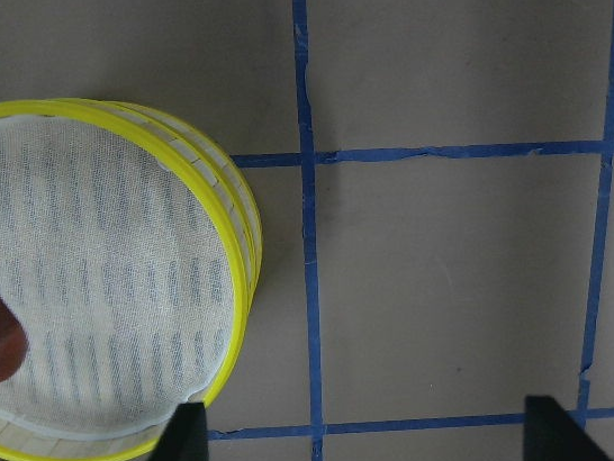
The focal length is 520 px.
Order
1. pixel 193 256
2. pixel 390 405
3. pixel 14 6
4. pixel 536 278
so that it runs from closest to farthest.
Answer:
pixel 193 256
pixel 14 6
pixel 536 278
pixel 390 405

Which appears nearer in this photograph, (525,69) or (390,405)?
(525,69)

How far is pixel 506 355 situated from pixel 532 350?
0.89 inches

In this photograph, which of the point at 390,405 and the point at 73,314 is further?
the point at 390,405

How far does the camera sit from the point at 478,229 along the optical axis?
41.3 centimetres

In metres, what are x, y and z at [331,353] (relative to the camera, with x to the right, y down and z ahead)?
(0.021, 0.104, 0.441)

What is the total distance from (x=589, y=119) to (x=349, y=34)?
7.75 inches

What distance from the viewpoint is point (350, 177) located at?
1.320 feet

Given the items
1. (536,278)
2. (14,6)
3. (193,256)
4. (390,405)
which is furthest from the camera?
(390,405)

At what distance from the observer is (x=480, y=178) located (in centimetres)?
40.2

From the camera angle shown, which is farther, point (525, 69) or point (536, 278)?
point (536, 278)

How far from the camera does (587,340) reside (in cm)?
43.9

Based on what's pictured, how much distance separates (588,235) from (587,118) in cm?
9.5

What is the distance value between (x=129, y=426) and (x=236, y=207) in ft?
0.526

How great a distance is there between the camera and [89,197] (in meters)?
0.324

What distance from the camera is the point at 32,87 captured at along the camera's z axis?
38.5cm

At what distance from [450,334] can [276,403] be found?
160 mm

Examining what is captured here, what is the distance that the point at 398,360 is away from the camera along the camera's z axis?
442 mm

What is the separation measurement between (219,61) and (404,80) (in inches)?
5.38

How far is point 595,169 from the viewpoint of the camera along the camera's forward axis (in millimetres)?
400

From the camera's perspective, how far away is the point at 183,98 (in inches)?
15.25

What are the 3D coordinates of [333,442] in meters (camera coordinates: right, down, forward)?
(0.024, 0.187, 0.463)

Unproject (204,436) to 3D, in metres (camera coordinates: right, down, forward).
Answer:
(-0.028, 0.057, 0.145)
